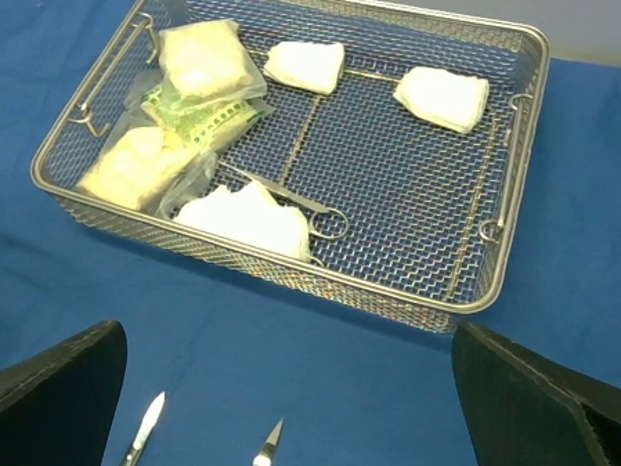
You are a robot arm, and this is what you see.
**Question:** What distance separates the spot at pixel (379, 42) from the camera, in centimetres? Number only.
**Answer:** 49.6

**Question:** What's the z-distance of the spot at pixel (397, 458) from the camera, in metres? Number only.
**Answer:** 0.356

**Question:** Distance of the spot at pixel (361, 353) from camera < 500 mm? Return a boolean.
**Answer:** True

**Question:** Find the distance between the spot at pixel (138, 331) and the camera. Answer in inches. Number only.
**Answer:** 16.2

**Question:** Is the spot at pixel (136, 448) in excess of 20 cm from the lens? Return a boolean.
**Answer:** True

